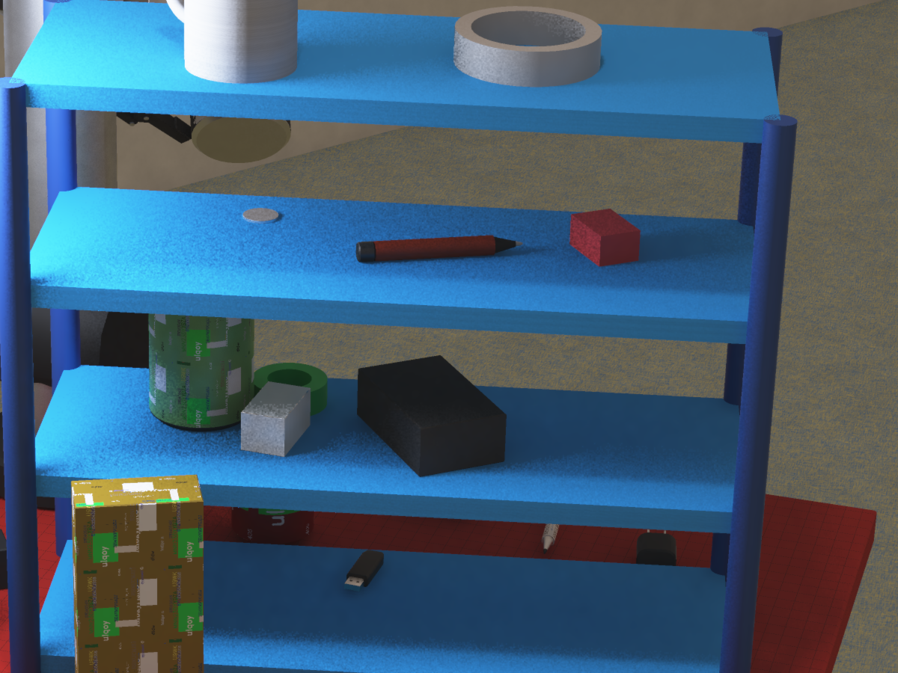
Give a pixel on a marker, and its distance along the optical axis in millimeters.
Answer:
[432, 248], 2002 millimeters

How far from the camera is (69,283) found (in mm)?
1951

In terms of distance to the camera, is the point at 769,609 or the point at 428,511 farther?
the point at 769,609

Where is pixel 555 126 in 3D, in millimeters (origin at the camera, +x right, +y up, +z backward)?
(68, 134, -1881)

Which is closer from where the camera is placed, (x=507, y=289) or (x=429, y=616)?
(x=507, y=289)

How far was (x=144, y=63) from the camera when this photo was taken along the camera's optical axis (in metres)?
1.93

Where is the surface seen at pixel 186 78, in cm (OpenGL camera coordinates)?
(-17.0, 16.7, -190.9)

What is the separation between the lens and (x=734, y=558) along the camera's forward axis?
6.531 ft

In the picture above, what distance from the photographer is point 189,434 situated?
2.07 meters

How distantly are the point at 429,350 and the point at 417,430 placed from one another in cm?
273.7

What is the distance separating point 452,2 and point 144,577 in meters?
3.83

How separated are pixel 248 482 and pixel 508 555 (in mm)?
315

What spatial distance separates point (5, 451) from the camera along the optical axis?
1.99m

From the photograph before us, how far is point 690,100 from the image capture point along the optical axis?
190.1 cm

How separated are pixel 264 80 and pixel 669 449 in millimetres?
403

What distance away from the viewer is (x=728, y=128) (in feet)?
6.16

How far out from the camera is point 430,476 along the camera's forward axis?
2020 millimetres

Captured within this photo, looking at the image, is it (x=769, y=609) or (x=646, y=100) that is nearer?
(x=646, y=100)
